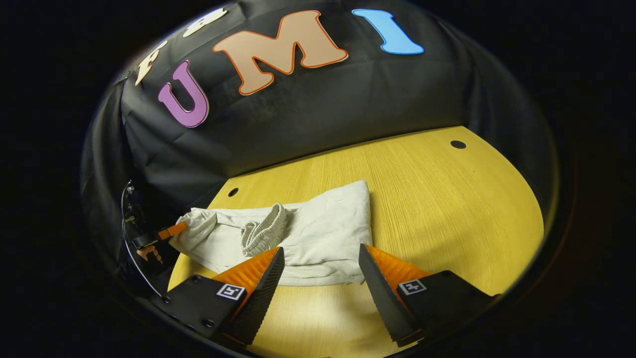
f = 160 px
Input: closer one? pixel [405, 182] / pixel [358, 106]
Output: Of the two, pixel [405, 182] and pixel [358, 106], the one nearest the camera is pixel [405, 182].
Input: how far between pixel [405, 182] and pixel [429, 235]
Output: The vector from pixel [405, 182] to pixel [429, 235] has a length of 16.1 cm.
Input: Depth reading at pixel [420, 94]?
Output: Pixel [420, 94] lies at roughly 36.3 cm from the camera.
